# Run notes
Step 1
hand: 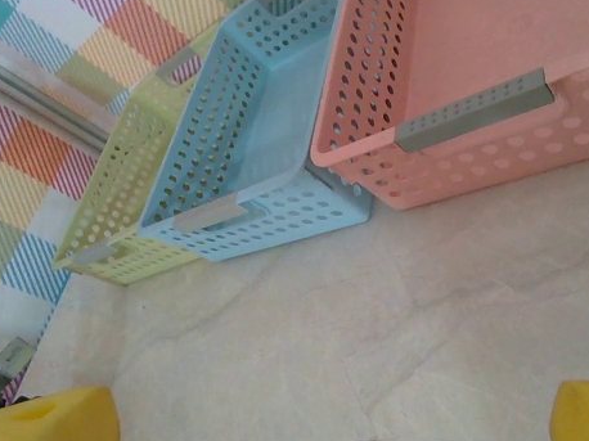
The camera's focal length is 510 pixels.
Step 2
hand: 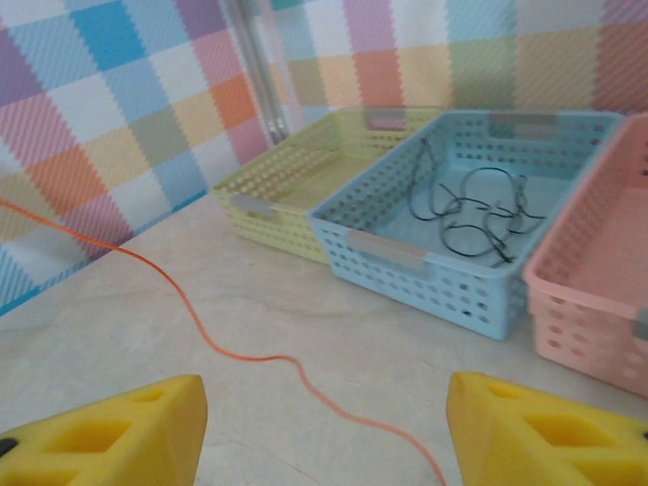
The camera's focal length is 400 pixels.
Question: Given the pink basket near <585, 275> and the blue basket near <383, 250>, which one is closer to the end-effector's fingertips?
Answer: The blue basket.

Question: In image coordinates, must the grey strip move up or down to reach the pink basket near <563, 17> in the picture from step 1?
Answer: Up.

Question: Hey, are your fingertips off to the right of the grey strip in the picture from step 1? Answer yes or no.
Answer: No.

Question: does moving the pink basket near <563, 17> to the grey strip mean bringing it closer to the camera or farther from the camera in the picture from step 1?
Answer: Closer.

